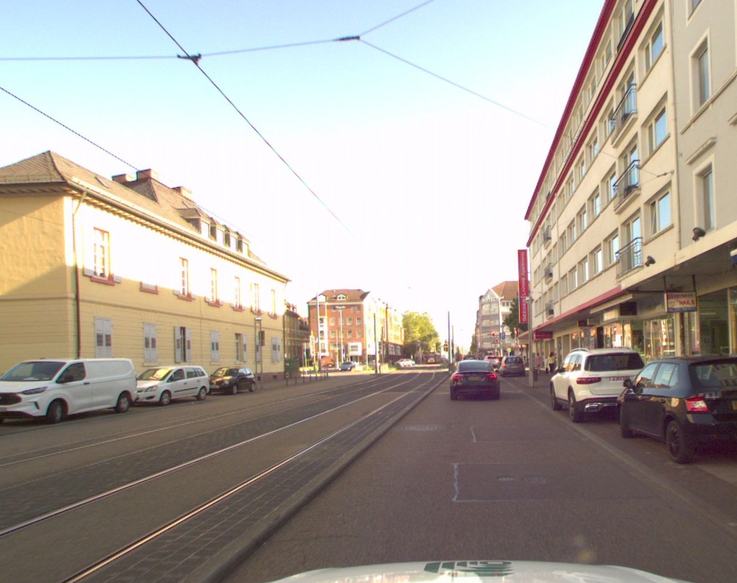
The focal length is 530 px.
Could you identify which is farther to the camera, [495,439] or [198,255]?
[198,255]

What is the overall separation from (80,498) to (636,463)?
6.78 metres

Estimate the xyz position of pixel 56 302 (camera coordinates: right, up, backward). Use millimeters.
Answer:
(-12480, -630, -24691)

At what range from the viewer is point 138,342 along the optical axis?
95.3ft

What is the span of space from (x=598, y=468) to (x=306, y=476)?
3827 millimetres

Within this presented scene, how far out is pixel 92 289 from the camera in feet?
86.3

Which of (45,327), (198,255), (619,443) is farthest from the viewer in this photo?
(198,255)

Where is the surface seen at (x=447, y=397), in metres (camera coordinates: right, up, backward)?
(3.08, -4.00, -19.82)

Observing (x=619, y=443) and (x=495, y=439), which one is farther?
(x=495, y=439)

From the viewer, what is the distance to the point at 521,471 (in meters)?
6.54

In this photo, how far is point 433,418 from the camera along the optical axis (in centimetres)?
1303

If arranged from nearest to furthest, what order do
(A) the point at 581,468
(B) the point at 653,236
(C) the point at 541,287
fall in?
(A) the point at 581,468
(B) the point at 653,236
(C) the point at 541,287

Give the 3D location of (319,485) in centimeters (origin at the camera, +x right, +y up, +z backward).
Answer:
(-55, -226, -625)

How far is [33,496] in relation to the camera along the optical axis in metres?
6.49

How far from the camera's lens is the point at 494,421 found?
39.1 feet

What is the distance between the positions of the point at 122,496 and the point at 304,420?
738 cm

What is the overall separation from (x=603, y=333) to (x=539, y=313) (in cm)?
2172

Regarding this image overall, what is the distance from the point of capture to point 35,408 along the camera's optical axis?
1698cm

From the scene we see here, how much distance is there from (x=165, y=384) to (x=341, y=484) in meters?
18.9

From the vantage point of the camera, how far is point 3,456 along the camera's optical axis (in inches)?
429

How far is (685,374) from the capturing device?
6.46 m

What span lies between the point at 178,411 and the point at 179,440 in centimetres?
992

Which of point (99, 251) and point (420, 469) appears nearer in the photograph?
point (420, 469)
